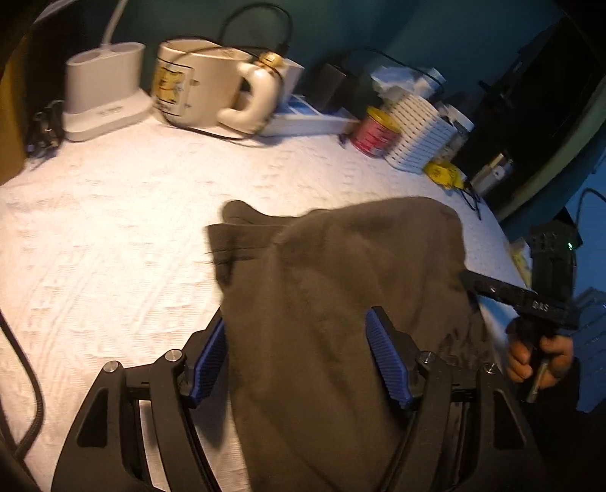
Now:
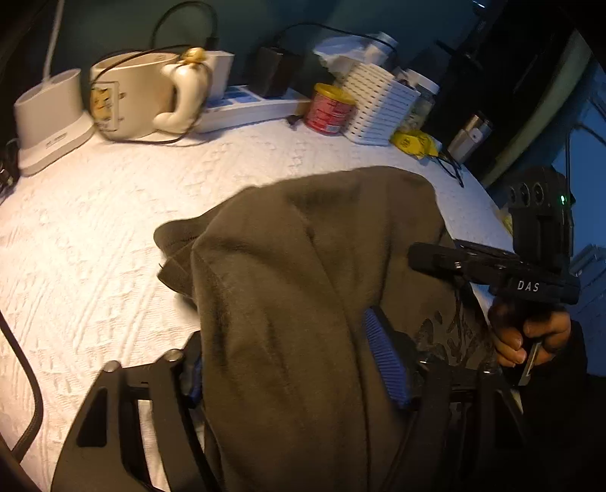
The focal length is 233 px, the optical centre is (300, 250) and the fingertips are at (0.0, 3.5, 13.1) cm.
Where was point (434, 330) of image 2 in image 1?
[453, 344]
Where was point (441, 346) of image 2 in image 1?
[456, 358]
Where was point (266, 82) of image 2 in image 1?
[326, 98]
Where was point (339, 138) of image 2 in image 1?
[381, 161]
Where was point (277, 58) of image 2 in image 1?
[340, 77]
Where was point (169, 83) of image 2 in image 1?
[240, 81]
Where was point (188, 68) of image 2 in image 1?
[265, 72]
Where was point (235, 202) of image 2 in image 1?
[312, 217]
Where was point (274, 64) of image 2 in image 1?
[336, 82]
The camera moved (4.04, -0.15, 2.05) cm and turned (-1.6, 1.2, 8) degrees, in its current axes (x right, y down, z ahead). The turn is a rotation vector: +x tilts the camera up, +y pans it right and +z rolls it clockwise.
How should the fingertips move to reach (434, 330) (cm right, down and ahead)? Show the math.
Match in image 1: (453, 344)
Lens distortion: too large to triangulate
Depth ≈ 14.4 cm
Right of the camera ≈ 9.9 cm
Down from the camera ≈ 5.9 cm
From the fingertips = (right, down, depth) - fingertips = (9.9, 5.9, 14.4) - (0.0, 3.5, 13.1) = (9.9, 2.4, 1.3) cm
Between the fingers? no
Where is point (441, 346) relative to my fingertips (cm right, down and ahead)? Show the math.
Match in image 1: (456, 358)
Lens distortion: too large to triangulate
Depth ≈ 14.1 cm
Right of the camera ≈ 10.6 cm
Down from the camera ≈ 7.2 cm
From the fingertips = (right, down, depth) - fingertips = (10.6, 7.2, 14.1) - (0.0, 3.5, 13.1) = (10.6, 3.7, 1.0) cm
Between the fingers? no
